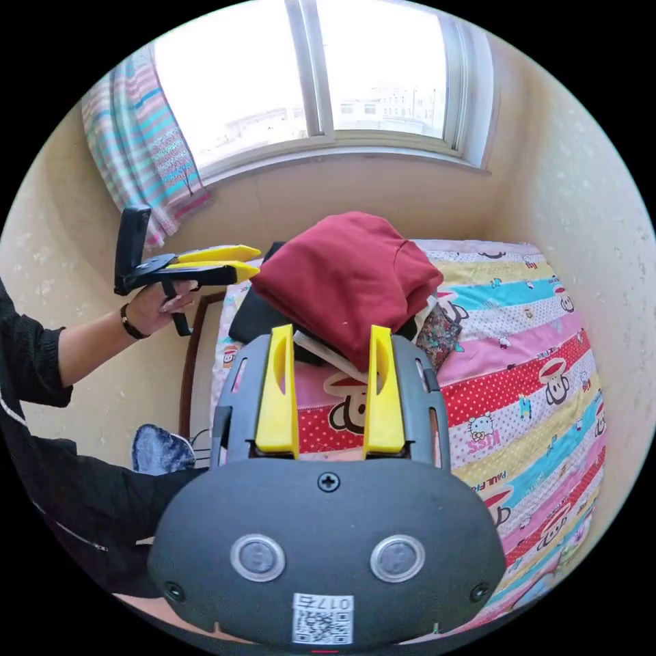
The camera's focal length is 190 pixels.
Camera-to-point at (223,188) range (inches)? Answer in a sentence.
Along the camera's viewing axis, the point at (223,188) is 28 inches out.
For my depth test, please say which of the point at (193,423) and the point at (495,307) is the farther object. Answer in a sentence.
Between the point at (495,307) and the point at (193,423), the one that lies farther from the camera is the point at (193,423).
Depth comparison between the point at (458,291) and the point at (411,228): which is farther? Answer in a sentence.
Looking at the point at (458,291) and the point at (411,228), the one further back is the point at (411,228).
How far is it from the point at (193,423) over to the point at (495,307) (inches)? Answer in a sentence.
The point at (193,423) and the point at (495,307) sit about 67 inches from each other.
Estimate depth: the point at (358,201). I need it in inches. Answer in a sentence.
Relative to the camera, the point at (358,201) sits at a depth of 34 inches.
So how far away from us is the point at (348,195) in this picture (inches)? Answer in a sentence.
In camera coordinates, the point at (348,195) has a depth of 33 inches.
